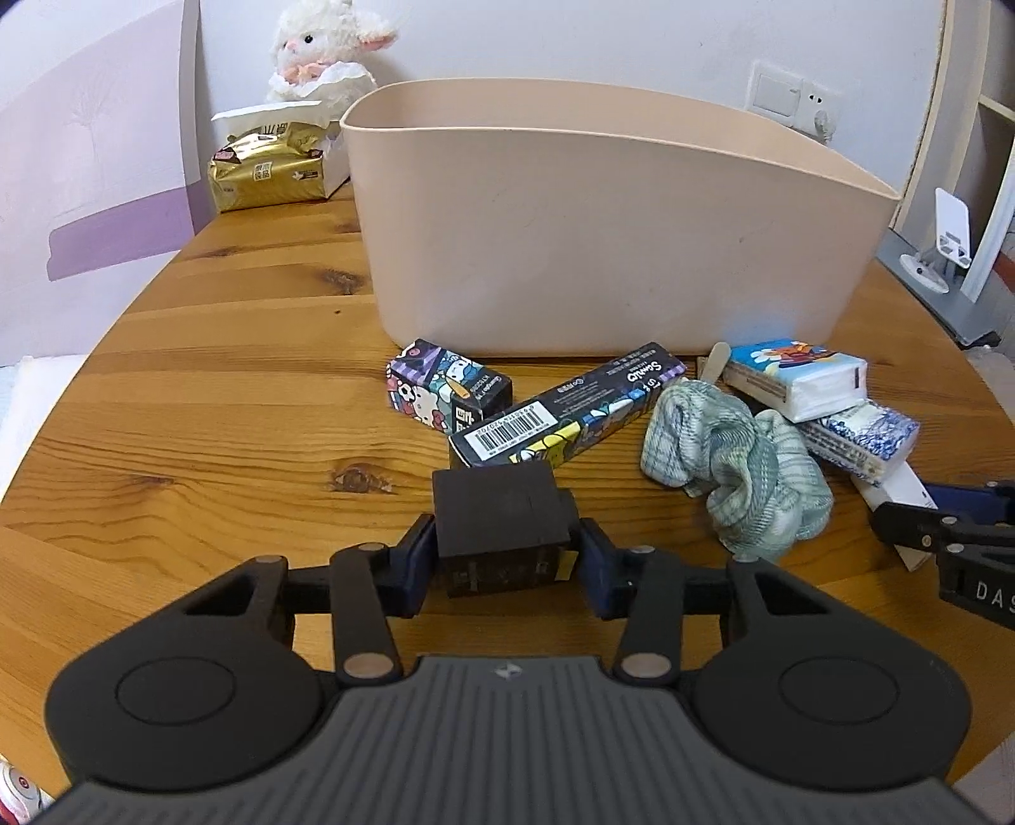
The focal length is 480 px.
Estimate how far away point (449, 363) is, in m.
0.200
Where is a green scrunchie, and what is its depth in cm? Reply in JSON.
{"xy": [736, 473], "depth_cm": 13.5}
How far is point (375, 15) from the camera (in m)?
0.382
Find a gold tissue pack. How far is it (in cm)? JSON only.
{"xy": [269, 168], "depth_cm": 37.1}
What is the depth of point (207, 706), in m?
0.044
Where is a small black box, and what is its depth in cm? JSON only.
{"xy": [502, 520], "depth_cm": 13.4}
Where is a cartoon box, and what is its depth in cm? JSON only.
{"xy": [448, 394], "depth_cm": 18.8}
